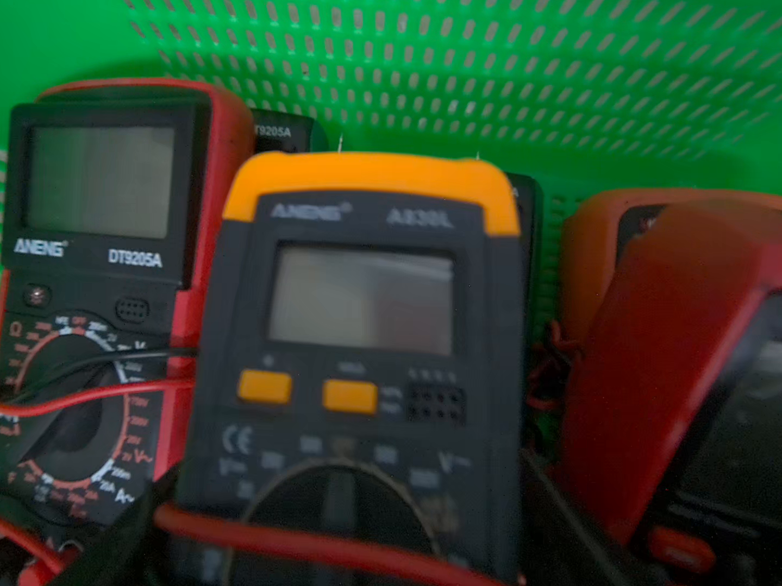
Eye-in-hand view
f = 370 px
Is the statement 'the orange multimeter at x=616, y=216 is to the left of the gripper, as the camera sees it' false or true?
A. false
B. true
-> A.
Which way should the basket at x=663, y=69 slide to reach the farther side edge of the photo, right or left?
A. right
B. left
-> B.
